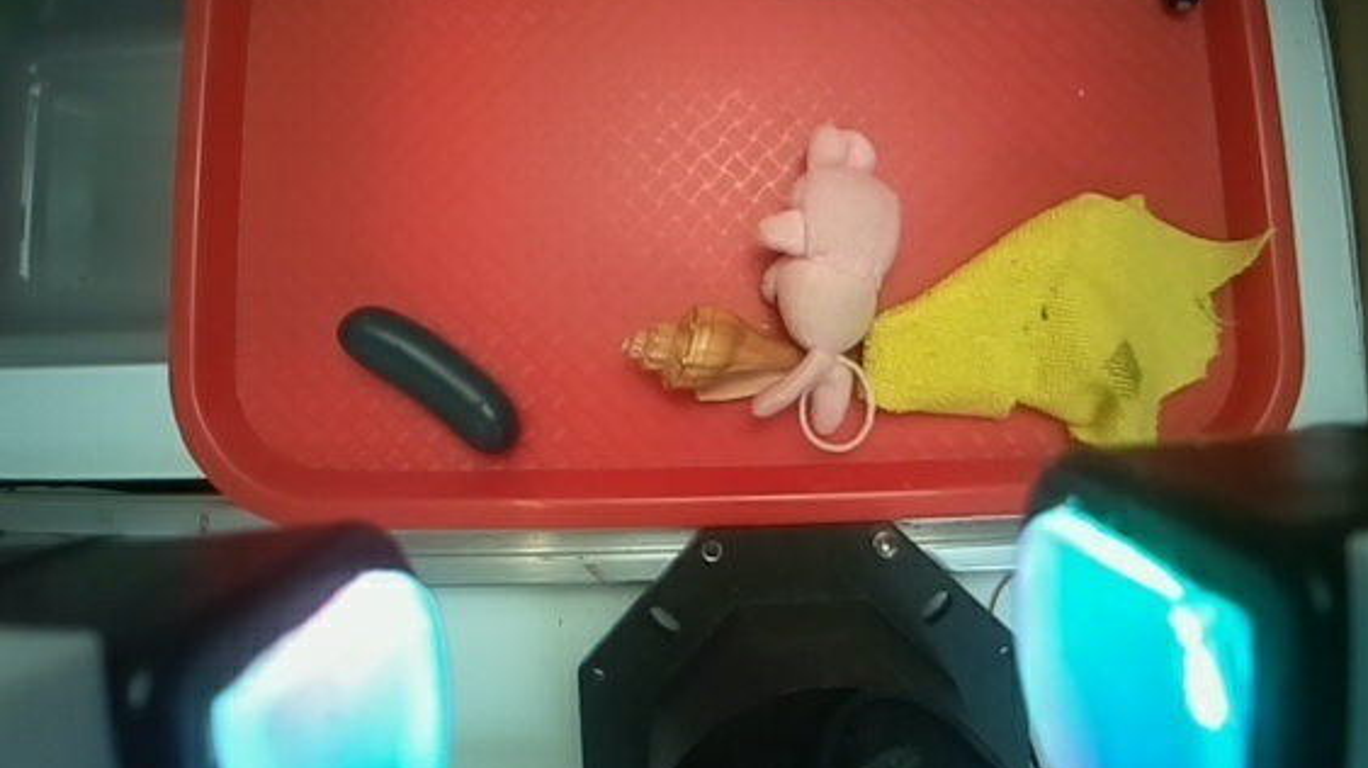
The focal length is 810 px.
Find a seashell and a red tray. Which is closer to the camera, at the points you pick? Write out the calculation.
Seashell: at (708, 353), depth ≈ 26.6 cm
Red tray: at (489, 86), depth ≈ 30.2 cm
Compare the depths: 26.6 < 30.2
Closer to the camera: seashell
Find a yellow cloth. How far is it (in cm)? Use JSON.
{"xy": [1058, 314], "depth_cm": 28.2}
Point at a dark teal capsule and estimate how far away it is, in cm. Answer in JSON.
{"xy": [431, 377], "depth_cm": 27.4}
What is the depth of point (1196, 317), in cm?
28.6
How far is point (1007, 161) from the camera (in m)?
0.30
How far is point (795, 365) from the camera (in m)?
0.28
